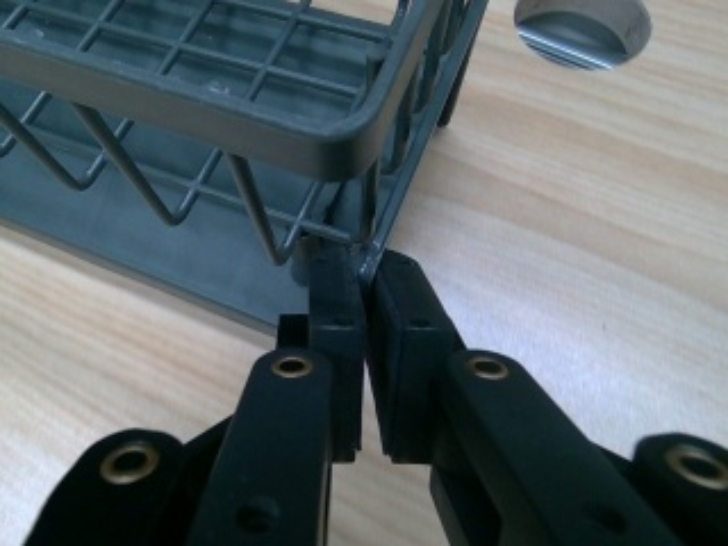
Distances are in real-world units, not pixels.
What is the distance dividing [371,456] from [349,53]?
5.33 inches

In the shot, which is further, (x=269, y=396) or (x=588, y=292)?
(x=588, y=292)

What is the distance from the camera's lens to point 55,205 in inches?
6.38

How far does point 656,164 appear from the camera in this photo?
177 millimetres

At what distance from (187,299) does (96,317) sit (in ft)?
0.10

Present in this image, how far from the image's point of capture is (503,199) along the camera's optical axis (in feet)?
0.56

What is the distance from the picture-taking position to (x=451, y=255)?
16.3cm

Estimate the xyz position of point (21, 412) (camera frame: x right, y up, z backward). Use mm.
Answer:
(-103, -42, -139)

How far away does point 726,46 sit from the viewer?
0.648 feet

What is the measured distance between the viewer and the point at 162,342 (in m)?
0.15

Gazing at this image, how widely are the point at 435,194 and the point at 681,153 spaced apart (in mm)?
86

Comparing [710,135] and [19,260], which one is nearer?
[19,260]

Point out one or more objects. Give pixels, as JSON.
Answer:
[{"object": "corner wire", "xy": [369, 260]}, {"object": "rack", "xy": [142, 101]}]

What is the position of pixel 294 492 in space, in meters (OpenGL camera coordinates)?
(-0.007, -0.022, -0.050)

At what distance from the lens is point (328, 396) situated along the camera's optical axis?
6.6 cm

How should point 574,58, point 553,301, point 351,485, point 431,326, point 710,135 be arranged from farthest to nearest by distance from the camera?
point 574,58, point 710,135, point 553,301, point 351,485, point 431,326

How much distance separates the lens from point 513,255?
0.16 metres

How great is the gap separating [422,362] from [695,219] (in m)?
0.14
